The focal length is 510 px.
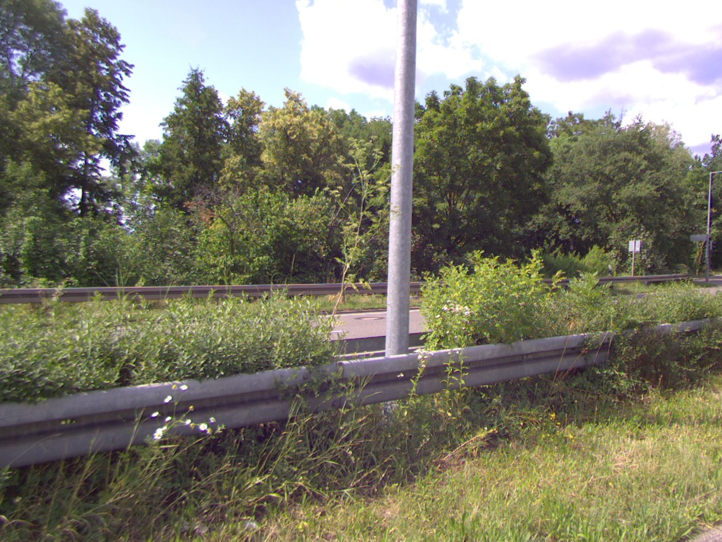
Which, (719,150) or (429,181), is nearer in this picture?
(429,181)

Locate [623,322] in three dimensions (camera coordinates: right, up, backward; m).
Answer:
(2.59, -0.48, -5.00)

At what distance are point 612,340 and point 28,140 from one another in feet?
116

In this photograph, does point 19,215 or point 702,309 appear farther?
point 19,215

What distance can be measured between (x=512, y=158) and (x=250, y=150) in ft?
78.9

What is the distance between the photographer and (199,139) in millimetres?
36704

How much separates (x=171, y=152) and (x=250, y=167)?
1136 cm

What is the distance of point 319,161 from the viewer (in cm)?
4265

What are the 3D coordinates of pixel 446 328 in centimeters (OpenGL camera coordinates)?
(62, -40, -369)

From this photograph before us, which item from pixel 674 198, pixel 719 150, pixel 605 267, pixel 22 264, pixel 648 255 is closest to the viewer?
pixel 22 264

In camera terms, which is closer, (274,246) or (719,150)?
(274,246)

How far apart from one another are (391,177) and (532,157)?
19291 millimetres

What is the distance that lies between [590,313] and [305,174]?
35.3 metres

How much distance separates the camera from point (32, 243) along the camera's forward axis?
14210 millimetres

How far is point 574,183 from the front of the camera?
3172 cm

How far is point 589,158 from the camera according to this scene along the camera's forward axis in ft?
109

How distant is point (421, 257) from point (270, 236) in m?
6.31

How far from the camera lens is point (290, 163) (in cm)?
3494

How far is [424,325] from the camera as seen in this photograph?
4.35 meters

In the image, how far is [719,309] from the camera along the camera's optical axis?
624cm

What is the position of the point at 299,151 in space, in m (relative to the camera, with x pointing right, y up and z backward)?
(-4.51, 8.49, -37.56)

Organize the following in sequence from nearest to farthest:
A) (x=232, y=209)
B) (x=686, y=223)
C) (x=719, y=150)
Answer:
(x=232, y=209)
(x=686, y=223)
(x=719, y=150)

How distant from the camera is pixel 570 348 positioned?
15.1 ft
